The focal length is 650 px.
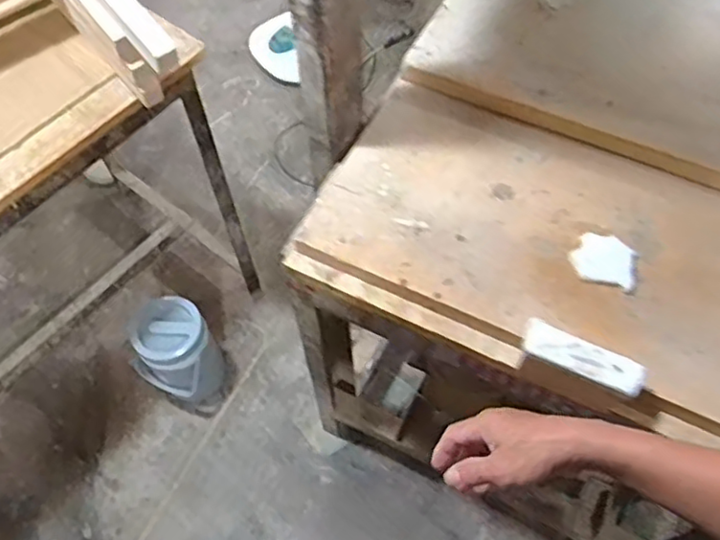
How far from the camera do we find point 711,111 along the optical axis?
858 millimetres

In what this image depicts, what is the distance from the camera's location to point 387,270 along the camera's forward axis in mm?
790

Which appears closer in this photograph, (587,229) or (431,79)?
(587,229)

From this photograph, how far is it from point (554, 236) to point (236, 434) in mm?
1025

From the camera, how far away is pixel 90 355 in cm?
169.2

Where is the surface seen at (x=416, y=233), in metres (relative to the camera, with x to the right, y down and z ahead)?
(0.070, -0.046, 0.818)

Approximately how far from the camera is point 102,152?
1.07 meters

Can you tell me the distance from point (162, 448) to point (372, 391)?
0.53 meters

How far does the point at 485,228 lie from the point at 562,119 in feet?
0.66

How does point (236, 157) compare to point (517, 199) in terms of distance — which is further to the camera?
point (236, 157)

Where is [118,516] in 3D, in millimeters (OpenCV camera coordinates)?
(-550, 561, 1480)

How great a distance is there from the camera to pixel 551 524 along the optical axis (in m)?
1.31

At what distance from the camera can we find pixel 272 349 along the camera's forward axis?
1.71 metres

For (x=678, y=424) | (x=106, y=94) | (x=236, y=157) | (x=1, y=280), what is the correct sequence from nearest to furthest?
1. (x=678, y=424)
2. (x=106, y=94)
3. (x=1, y=280)
4. (x=236, y=157)

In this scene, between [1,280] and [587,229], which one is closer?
[587,229]

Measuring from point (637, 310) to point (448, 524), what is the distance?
2.849 feet

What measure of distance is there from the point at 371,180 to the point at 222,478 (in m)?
0.95

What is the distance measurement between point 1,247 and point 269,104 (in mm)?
927

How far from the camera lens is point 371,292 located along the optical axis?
812mm

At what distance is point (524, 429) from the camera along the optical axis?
1.984 feet

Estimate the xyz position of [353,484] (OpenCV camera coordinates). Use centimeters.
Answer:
(-1.4, 49.0, 148.3)

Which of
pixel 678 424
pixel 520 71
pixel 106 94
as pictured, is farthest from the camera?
pixel 106 94

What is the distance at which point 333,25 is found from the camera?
2.422 ft
